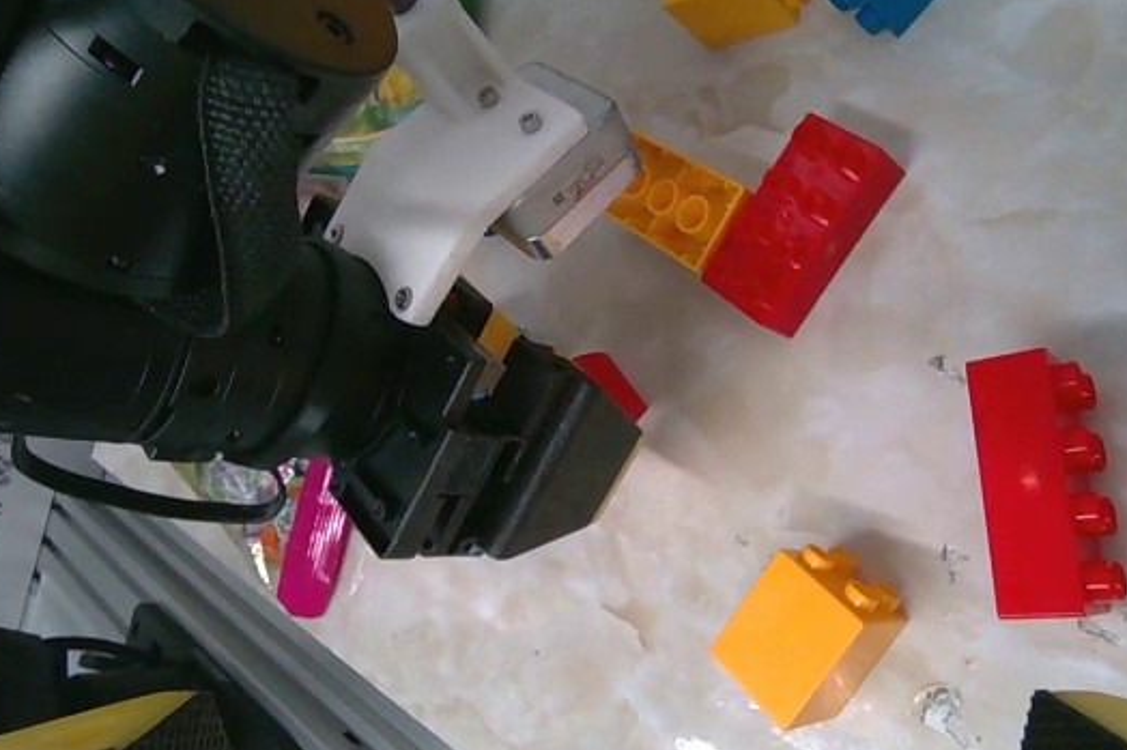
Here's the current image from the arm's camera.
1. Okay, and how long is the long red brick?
63 mm
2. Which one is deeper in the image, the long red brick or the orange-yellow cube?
the orange-yellow cube
